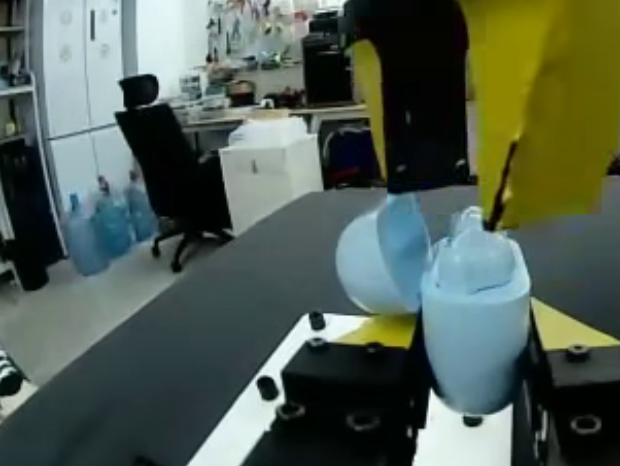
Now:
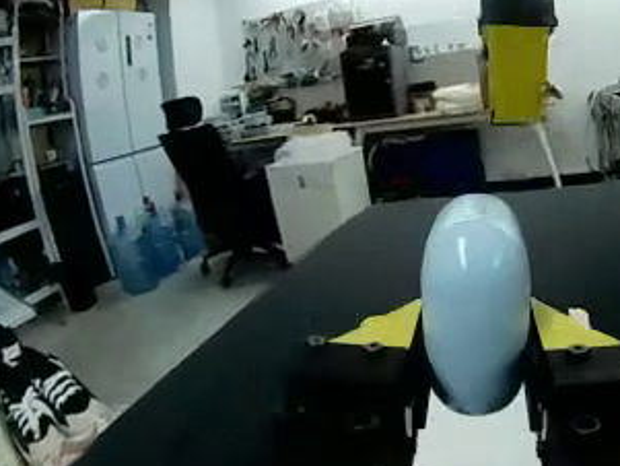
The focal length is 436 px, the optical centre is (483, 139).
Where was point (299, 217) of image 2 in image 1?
[251, 203]
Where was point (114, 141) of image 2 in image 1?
[72, 117]
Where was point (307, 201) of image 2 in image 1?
[260, 186]
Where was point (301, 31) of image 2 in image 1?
[266, 14]
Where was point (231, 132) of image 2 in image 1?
[188, 114]
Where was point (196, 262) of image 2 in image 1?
[147, 245]
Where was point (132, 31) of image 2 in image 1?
[98, 6]
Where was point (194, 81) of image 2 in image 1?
[155, 59]
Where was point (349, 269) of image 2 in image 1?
[272, 258]
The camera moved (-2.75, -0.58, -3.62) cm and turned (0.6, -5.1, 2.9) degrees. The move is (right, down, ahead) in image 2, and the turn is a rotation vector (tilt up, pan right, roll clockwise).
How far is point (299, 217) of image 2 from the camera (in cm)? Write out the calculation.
In image 1: (251, 203)
Lens distortion: too large to triangulate
Depth by eye ≈ 219.3 cm
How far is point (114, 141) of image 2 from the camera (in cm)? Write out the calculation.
In image 1: (72, 117)
Lens distortion: too large to triangulate
Depth by eye ≈ 228.0 cm
